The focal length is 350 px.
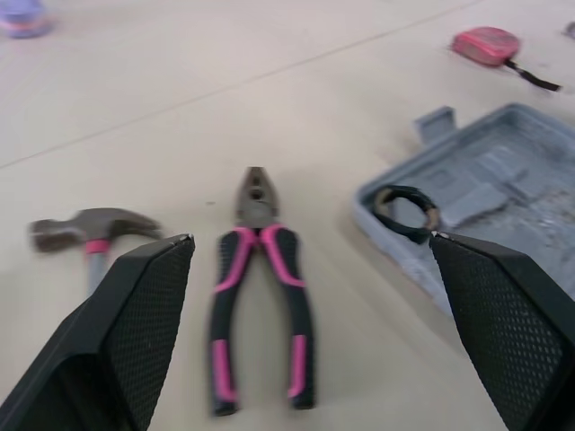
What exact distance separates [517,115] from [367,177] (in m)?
0.15

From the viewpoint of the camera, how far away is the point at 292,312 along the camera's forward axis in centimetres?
18.5

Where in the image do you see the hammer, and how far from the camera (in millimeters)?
(91, 227), 228 millimeters

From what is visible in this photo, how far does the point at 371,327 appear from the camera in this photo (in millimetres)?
206

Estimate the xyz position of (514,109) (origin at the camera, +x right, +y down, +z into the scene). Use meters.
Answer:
(0.199, -0.093, 0.303)

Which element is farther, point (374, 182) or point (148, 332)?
point (374, 182)

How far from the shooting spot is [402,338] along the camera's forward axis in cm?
20.2

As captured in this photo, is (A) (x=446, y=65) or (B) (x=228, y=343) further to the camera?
(A) (x=446, y=65)

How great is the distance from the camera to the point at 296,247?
0.694 feet

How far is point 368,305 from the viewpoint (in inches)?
8.46

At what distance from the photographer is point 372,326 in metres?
0.21

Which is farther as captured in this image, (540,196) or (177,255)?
(540,196)

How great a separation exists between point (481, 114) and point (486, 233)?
16.0cm

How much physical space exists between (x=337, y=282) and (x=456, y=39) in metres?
0.36

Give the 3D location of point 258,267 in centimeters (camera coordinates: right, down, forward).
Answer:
(-1.8, 3.3, 22.8)

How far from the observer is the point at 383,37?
1.442 feet

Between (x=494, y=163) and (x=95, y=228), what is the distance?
298 millimetres

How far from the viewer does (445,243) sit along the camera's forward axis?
0.314 ft

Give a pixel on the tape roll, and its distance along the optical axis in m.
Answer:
(404, 202), 0.243 m
